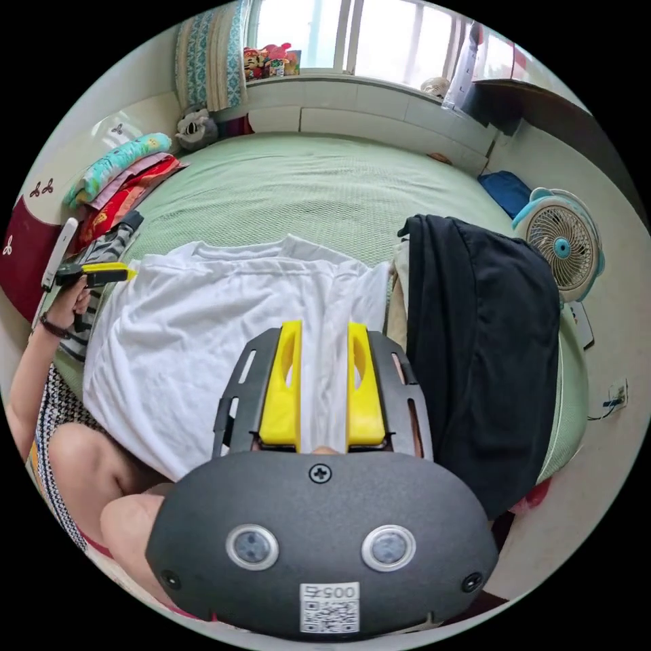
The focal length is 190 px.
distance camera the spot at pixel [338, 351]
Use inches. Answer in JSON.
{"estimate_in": 9.2}
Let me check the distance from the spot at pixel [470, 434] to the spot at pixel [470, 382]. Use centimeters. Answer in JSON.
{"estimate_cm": 4.4}
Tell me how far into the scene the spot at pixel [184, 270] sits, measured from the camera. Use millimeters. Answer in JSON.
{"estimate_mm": 291}
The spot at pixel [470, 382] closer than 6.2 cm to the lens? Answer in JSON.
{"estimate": false}
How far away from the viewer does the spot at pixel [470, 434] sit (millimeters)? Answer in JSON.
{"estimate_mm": 115}
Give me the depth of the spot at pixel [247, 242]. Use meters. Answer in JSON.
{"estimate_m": 0.329}
